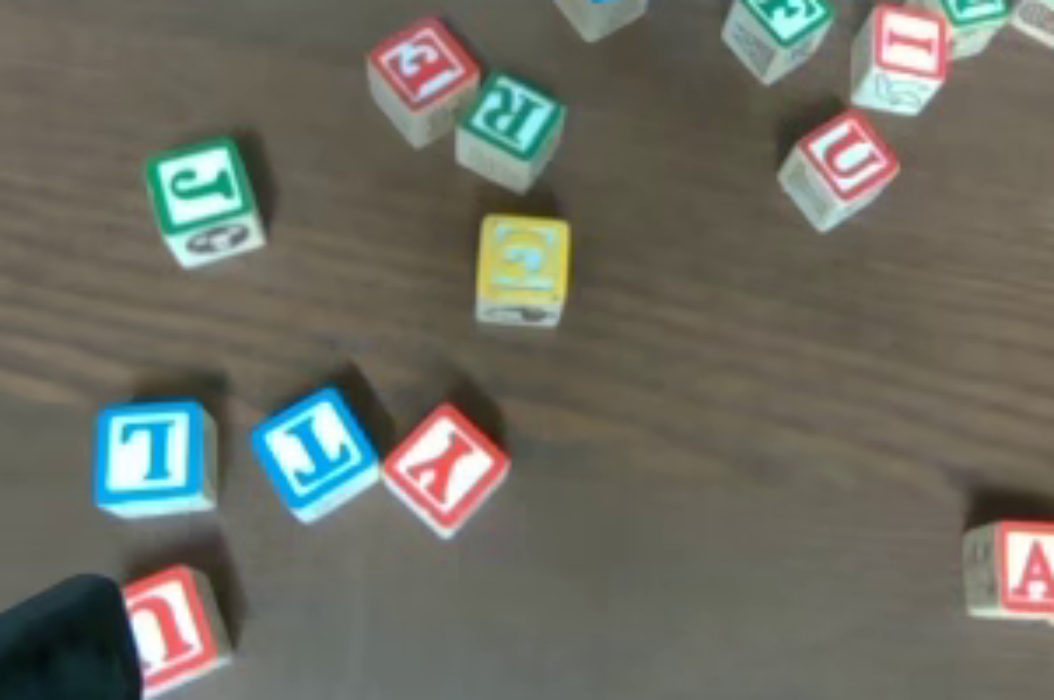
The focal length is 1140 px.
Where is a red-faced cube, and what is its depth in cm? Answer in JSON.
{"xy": [442, 467], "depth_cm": 36.2}
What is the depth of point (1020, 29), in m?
0.499
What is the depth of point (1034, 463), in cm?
43.0
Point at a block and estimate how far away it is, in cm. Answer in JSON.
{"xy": [194, 176], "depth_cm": 38.1}
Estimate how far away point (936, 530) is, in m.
0.414
